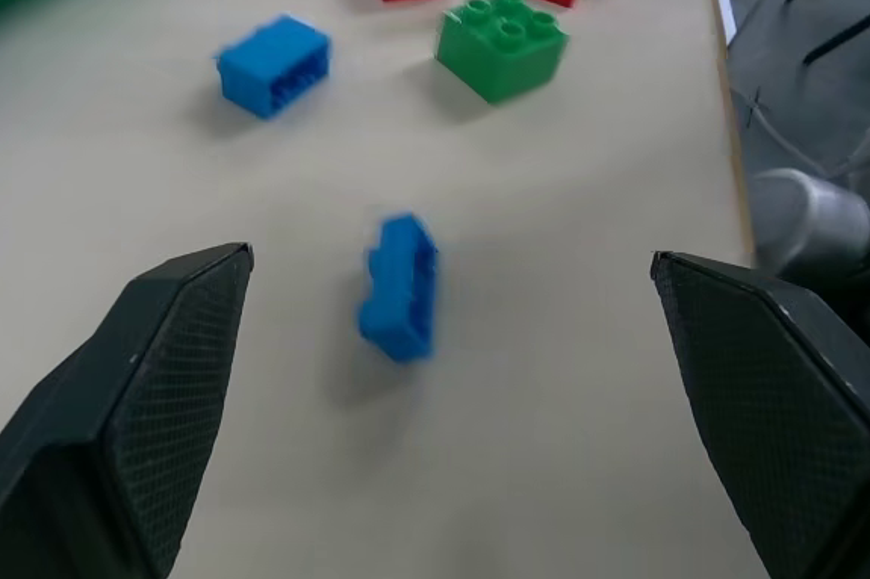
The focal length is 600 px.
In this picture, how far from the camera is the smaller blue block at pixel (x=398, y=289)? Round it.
13 centimeters
